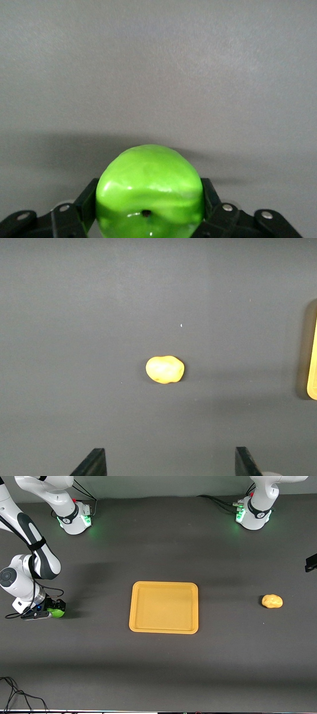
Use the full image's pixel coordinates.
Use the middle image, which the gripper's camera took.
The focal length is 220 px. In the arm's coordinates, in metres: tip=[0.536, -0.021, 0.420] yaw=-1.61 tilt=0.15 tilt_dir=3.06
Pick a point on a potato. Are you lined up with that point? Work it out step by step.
Potato: at (165, 369)
Spot straight below the gripper: (182, 365)
Error right in the image ≈ -0.039 m
Error up in the image ≈ -0.005 m
Image right, in the arm's axes = (cos(yaw), sin(yaw)) = (cos(-1.61), sin(-1.61)) = (-0.039, -0.999)
Image up, in the arm's axes = (-sin(yaw), cos(yaw)) = (0.999, -0.039)
Move = error right · image right + error up · image up = -0.039 · (-0.039, -0.999) + (-0.005) · (0.999, -0.039) = (-0.003, 0.039) m
Target = tip + move = (0.536, -0.021) + (-0.003, 0.039) = (0.533, 0.018) m
Distance to move = √((-0.003)² + 0.039²) = 0.039 m
Lined up (within 0.02 m)? 0.039 ≥ 0.02, so no
